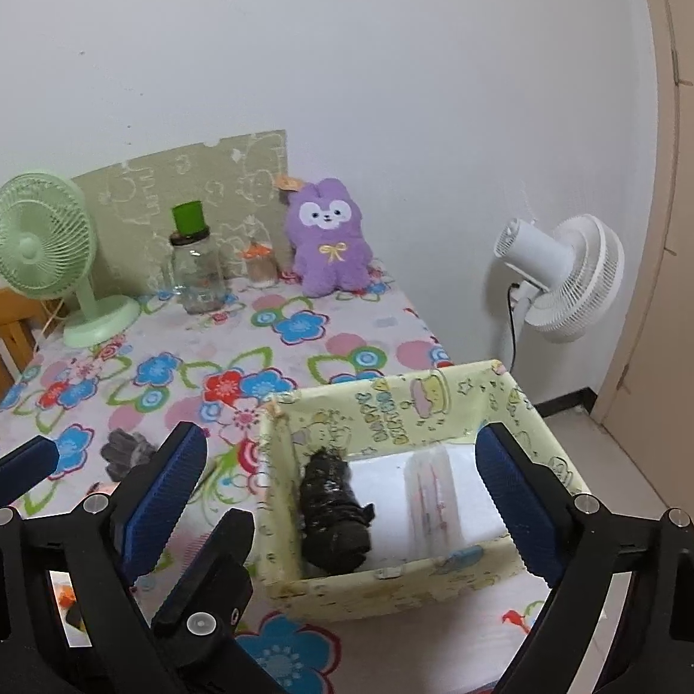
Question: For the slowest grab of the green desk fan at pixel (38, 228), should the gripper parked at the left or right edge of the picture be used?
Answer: right

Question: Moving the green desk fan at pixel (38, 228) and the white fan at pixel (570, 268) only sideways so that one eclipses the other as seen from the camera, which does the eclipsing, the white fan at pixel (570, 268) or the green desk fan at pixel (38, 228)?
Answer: the green desk fan

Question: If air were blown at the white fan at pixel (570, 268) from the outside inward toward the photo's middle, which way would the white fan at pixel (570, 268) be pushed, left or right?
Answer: left

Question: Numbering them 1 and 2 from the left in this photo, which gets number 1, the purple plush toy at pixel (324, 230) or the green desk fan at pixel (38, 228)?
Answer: the green desk fan

